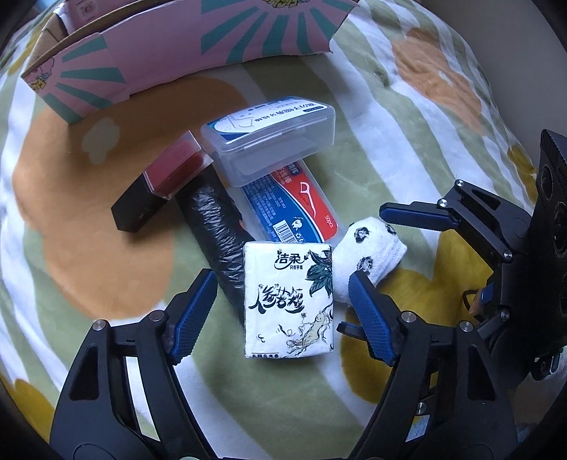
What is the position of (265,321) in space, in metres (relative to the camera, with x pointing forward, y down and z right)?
(0.099, 0.051, -0.009)

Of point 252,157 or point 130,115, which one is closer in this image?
point 252,157

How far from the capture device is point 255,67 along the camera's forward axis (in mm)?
185

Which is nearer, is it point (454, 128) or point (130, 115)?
point (130, 115)

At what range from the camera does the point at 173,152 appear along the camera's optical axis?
122 mm

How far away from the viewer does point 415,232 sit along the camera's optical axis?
0.569 feet

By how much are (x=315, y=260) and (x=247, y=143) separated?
2.93 inches

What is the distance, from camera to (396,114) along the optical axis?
0.223 meters

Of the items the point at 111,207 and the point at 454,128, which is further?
the point at 454,128

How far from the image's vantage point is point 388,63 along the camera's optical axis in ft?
0.831

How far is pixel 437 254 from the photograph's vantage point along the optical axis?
0.171 metres

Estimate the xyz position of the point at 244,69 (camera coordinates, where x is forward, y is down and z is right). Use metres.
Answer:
(0.181, -0.148, -0.040)

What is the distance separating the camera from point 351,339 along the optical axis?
5.32 inches

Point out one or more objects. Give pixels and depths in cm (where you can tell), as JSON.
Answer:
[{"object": "clear cotton swab case", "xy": [269, 138]}, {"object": "red-and-black lipstick", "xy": [159, 187], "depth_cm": 12.2}, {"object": "white tissue pack", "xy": [288, 300], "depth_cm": 10.3}, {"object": "black bag roll", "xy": [216, 219], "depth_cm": 13.8}, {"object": "red-and-blue floss pick box", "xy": [298, 205], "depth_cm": 14.5}]

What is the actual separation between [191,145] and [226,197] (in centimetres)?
4.2

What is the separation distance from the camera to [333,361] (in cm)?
12.7

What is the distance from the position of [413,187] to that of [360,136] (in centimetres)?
7.6

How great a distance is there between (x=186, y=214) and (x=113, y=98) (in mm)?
147
